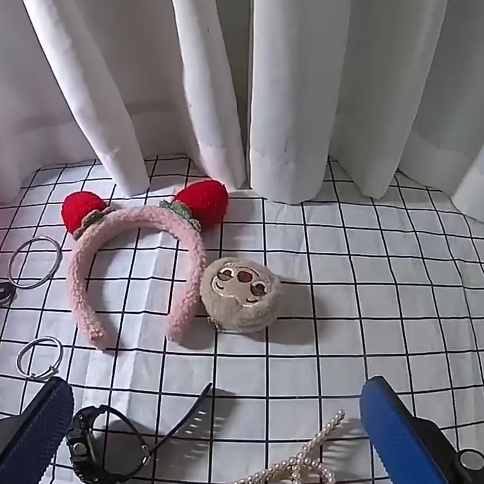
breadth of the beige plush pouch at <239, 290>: 7 centimeters
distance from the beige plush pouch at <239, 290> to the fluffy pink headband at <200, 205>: 11 centimeters
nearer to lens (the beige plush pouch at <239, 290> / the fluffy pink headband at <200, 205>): the beige plush pouch
